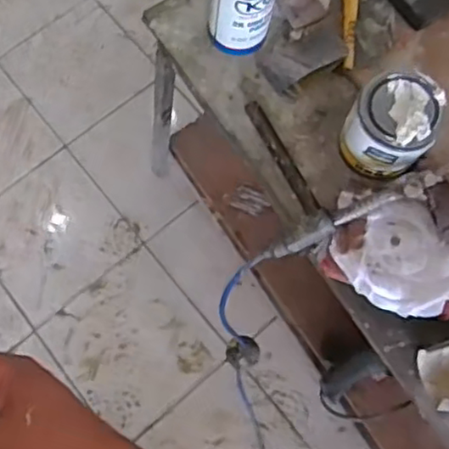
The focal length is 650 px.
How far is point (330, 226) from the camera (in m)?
0.749
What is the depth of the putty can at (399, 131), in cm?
78.7
